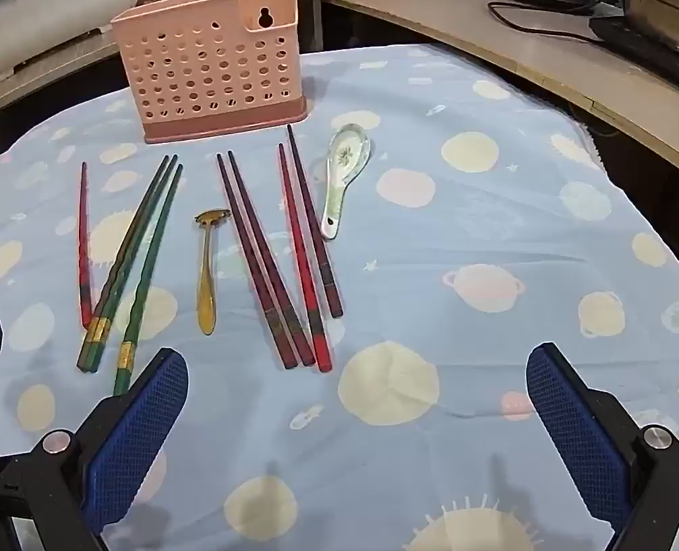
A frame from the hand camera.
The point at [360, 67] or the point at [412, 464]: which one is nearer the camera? That's the point at [412, 464].
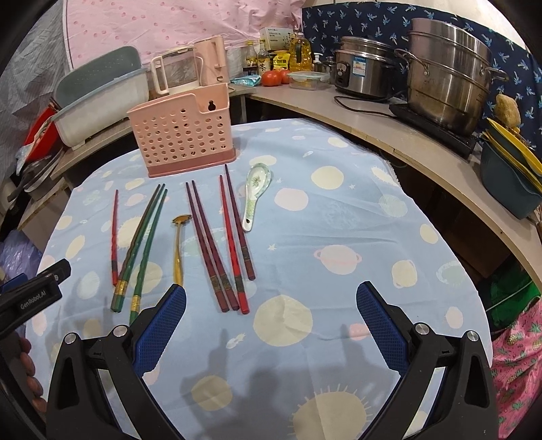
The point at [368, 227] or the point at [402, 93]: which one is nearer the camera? That's the point at [368, 227].
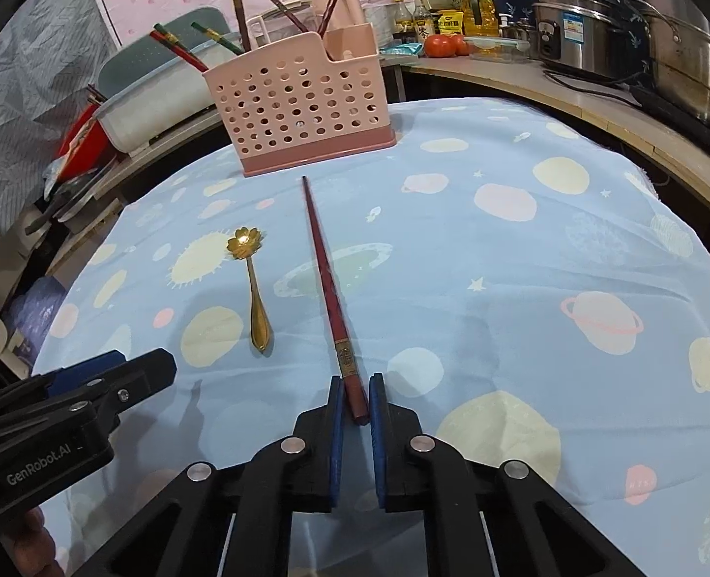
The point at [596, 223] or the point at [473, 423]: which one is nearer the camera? That's the point at [473, 423].
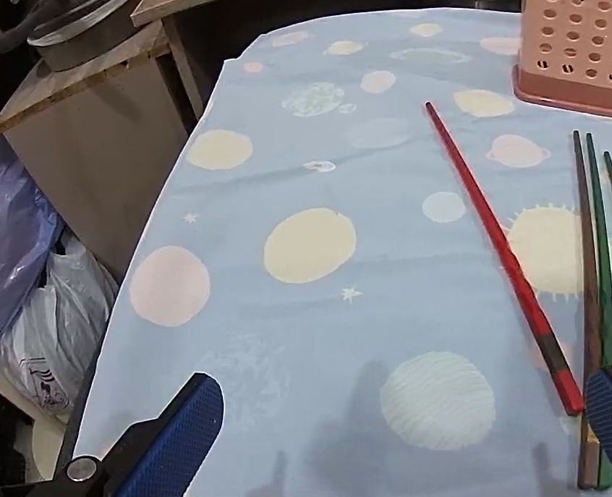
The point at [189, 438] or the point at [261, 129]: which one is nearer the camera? That's the point at [189, 438].
